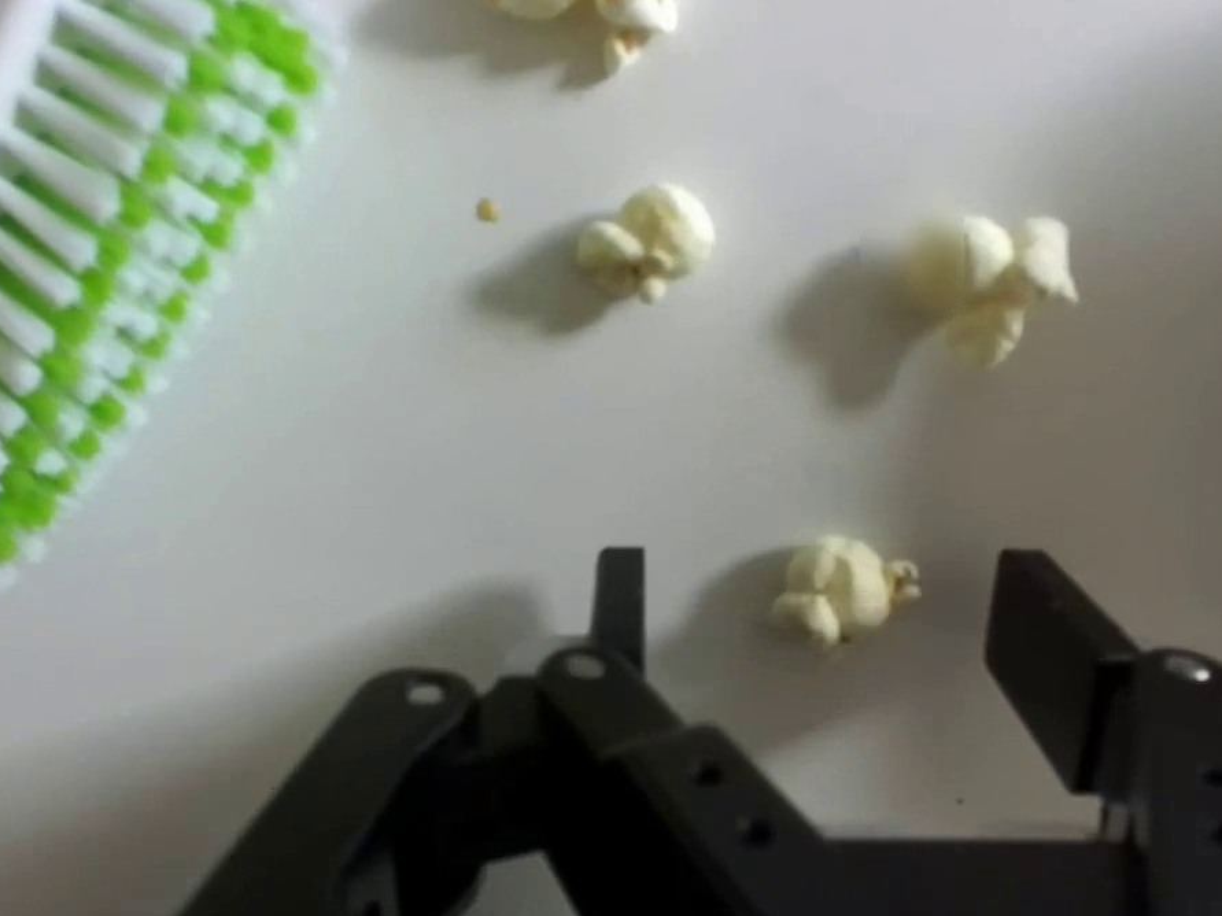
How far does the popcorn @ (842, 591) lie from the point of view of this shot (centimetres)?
16.9 centimetres.

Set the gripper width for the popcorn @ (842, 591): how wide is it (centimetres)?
1.9 centimetres.

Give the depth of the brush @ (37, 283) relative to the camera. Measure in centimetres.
12.8 centimetres.

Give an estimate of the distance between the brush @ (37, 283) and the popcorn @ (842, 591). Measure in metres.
0.126 metres.

